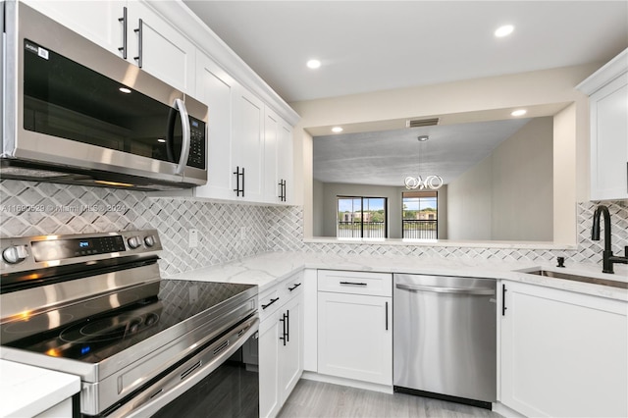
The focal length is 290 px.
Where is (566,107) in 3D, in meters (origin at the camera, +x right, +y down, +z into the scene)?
(2.11, -0.85, 2.43)

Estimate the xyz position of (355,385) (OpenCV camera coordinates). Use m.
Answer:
(0.32, 1.36, 2.25)

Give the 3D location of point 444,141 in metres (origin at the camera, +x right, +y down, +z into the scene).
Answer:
(2.15, -1.11, 4.81)

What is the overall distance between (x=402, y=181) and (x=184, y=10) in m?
8.81

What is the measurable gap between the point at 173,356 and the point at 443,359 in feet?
5.97

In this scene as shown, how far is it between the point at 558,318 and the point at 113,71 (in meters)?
2.48

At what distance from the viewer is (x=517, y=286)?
1851 millimetres

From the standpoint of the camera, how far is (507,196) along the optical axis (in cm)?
458

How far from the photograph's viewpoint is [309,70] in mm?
2395

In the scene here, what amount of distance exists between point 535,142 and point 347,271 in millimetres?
3149

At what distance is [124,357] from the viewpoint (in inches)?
29.9

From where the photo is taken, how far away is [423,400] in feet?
6.83

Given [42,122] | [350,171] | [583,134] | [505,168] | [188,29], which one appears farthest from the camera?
[350,171]

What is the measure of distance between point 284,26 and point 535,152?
345 centimetres

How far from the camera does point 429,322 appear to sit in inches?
80.2

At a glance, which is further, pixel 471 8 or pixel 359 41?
pixel 359 41

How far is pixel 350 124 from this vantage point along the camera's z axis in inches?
113

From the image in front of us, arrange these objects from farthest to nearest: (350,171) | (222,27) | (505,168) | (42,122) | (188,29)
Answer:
(350,171) > (505,168) > (222,27) > (188,29) > (42,122)

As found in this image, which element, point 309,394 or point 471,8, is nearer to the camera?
point 471,8

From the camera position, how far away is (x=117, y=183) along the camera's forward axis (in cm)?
125

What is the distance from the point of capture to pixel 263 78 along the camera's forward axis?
8.39ft

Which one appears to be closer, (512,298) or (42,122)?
(42,122)

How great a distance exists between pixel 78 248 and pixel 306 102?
2.38m
